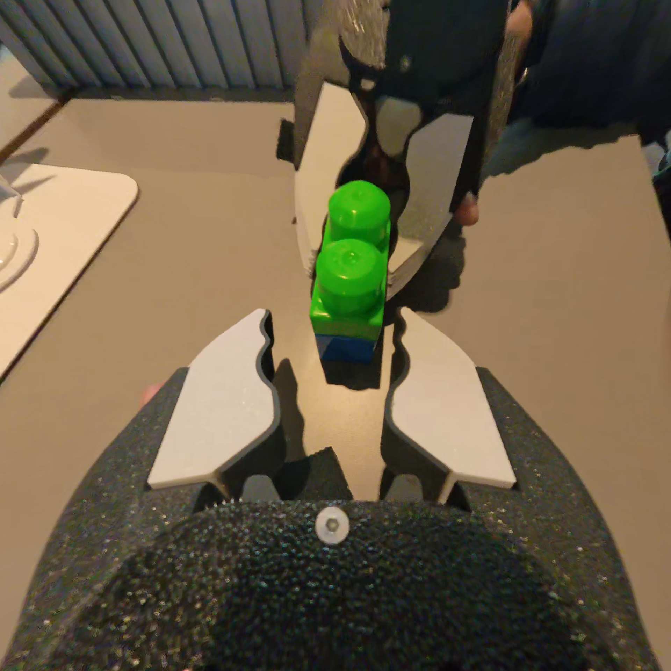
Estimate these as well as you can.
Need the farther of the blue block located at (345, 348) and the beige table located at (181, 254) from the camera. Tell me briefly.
The beige table.
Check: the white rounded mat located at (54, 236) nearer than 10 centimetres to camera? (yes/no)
no
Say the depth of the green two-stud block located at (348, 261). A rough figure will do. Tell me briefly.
The depth is 11 centimetres.
